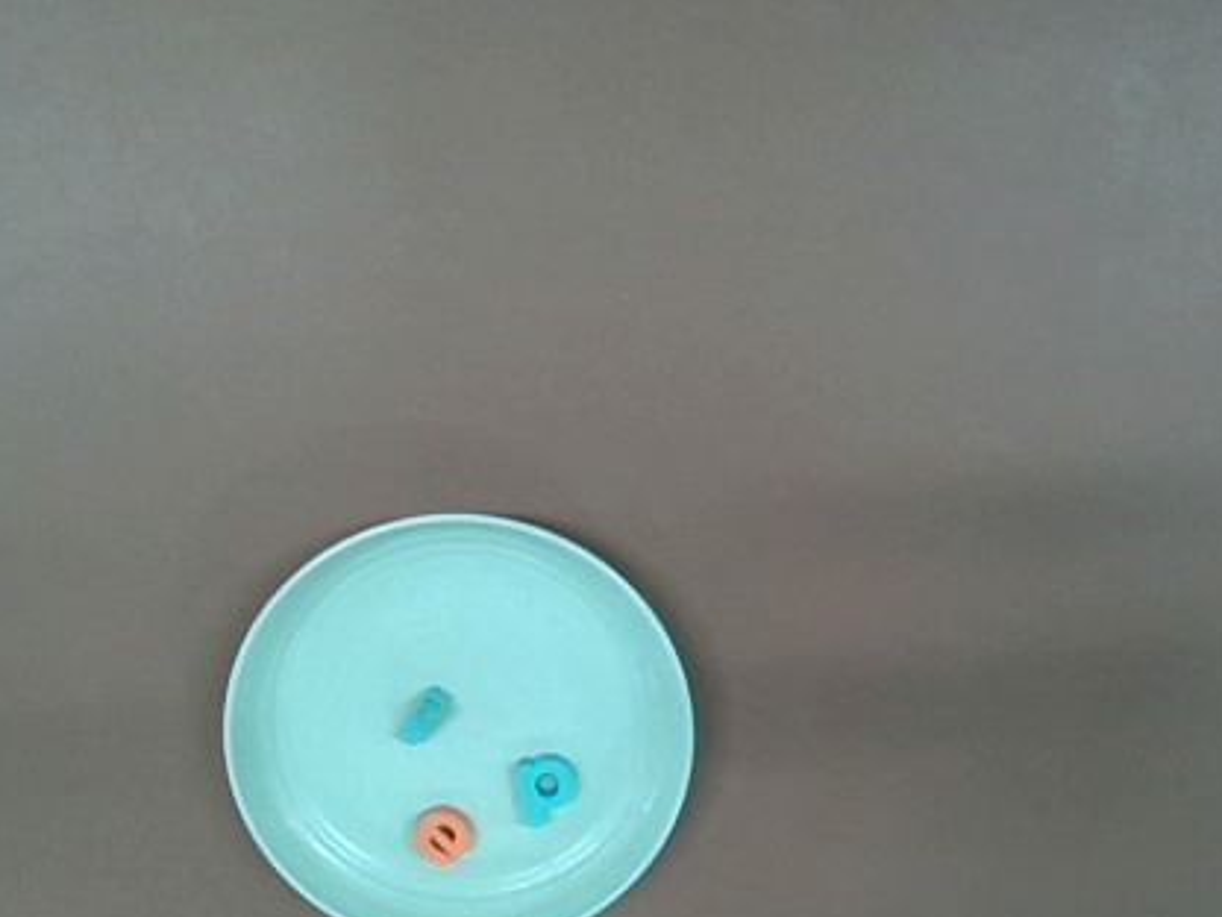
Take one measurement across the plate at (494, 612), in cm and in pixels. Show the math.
Physical size: about 19.8 cm
Edges: (224, 733), (691, 733)
Size in the image = 691 - 224 = 467 px
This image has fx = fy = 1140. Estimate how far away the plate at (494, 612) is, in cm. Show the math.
Depth = focal length * physical size / size in the image = 1140 * 19.8 / 467 = 48.3 cm
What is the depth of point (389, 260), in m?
0.462
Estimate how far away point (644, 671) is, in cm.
49.4
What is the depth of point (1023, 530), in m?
0.490
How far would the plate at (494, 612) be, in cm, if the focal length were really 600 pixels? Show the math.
Depth = focal length * physical size / size in the image = 600 * 19.8 / 467 = 25.4 cm
